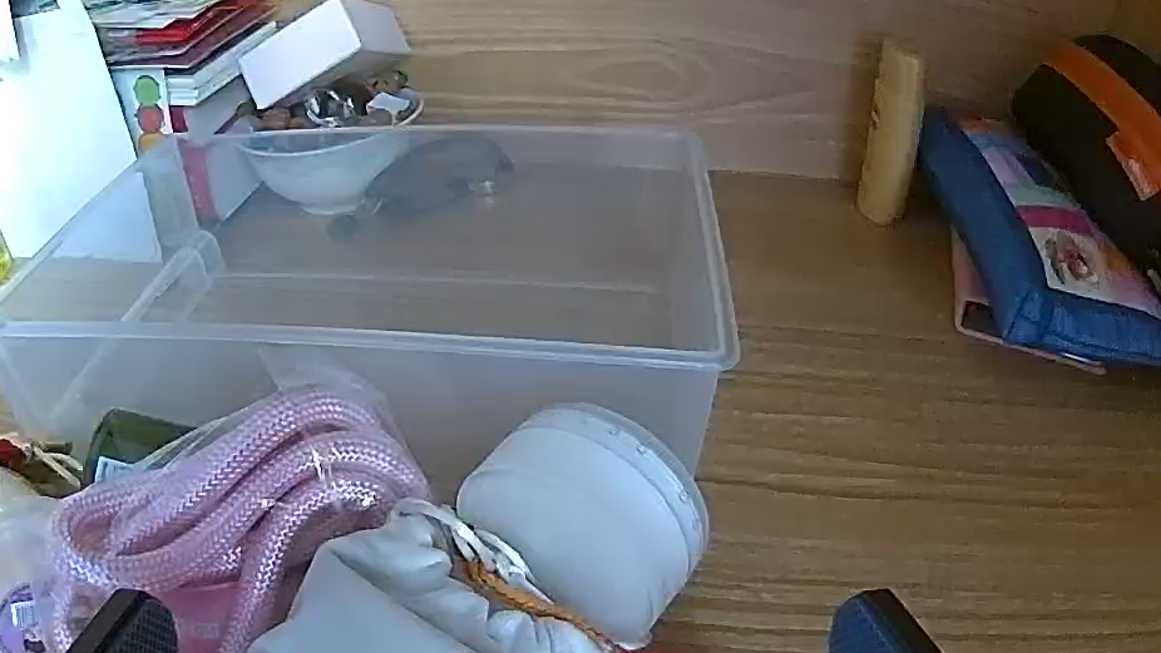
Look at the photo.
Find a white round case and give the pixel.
(x=588, y=514)
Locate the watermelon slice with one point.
no watermelon slice visible
